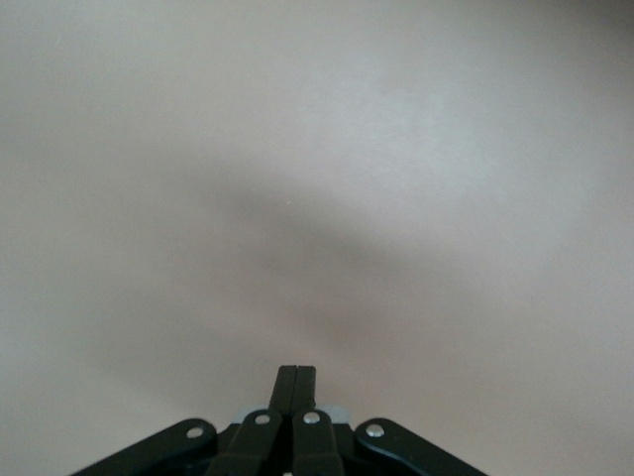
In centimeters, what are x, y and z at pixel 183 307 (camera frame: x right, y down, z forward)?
(-15.9, 7.6, 44.6)

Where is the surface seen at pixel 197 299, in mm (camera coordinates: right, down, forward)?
(-141, 66, 442)

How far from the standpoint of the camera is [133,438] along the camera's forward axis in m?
0.491

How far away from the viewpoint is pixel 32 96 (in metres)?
0.414

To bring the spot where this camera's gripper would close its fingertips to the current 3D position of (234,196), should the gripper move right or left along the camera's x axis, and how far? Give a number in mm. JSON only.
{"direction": "left", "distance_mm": 82}

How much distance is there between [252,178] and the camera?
0.406m

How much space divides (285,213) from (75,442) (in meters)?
0.423

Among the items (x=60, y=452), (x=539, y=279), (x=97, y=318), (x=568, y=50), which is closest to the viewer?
(x=568, y=50)

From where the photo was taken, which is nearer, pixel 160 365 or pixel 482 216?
pixel 482 216

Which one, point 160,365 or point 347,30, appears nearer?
point 347,30

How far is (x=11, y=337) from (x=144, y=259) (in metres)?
0.217

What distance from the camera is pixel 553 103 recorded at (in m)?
0.358

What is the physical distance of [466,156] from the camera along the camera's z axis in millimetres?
377

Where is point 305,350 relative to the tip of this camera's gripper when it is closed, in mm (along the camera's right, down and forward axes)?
(-6, 62, 276)

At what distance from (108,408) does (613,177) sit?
2.061 feet

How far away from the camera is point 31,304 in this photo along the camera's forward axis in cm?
46.8

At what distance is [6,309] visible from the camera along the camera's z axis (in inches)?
18.64

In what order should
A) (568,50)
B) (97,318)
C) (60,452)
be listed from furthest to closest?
1. (60,452)
2. (97,318)
3. (568,50)

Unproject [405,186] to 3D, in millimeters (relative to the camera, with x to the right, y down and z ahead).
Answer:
(87, -56, 389)

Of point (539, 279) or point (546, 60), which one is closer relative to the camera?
point (546, 60)

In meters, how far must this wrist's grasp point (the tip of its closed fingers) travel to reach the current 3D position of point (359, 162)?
0.272

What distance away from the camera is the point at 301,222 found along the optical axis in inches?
16.11

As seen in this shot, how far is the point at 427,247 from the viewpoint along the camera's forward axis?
0.400m

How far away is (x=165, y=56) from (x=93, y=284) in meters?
0.272

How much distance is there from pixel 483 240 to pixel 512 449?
250 mm

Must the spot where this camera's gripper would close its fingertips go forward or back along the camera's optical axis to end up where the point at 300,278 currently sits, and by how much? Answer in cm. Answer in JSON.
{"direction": "forward", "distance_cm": 25.9}

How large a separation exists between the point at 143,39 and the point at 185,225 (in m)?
0.195
